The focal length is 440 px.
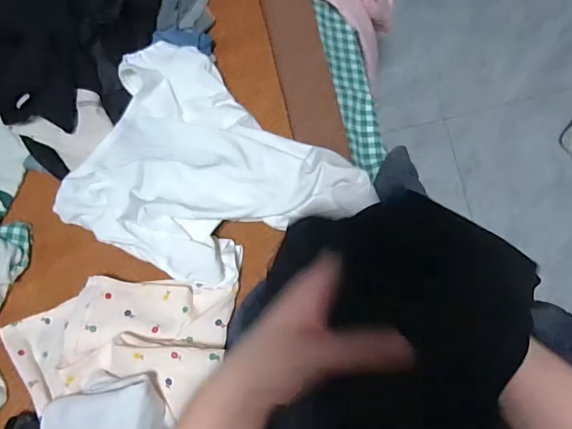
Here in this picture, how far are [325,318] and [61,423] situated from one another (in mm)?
459

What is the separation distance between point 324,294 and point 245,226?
0.410m

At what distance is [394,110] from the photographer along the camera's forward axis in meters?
1.230

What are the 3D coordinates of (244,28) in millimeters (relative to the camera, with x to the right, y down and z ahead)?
(-66, -287, 717)

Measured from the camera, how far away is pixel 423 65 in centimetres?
126.0

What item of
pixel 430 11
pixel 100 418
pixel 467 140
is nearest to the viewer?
pixel 100 418

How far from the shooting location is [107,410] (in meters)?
0.509

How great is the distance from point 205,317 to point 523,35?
1208 mm

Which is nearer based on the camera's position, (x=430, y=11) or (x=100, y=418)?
(x=100, y=418)

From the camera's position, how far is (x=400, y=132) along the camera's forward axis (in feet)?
4.014

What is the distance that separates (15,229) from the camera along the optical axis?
0.676 meters

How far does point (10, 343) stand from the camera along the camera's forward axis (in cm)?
62.4

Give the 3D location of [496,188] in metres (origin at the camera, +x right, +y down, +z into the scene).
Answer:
(0.552, -0.063, 1.156)

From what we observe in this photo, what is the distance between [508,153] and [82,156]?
102.5cm

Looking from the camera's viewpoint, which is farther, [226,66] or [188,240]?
[226,66]

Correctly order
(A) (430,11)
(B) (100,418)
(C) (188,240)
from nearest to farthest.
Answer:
(B) (100,418)
(C) (188,240)
(A) (430,11)

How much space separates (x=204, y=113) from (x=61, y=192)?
243mm

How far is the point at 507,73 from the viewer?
1227 mm

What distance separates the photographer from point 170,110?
2.181 ft

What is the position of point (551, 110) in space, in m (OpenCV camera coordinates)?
(0.696, -0.267, 1.172)

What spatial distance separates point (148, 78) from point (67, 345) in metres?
0.397

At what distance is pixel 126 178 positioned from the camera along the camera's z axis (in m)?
0.639

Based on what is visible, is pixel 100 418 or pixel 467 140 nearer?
pixel 100 418
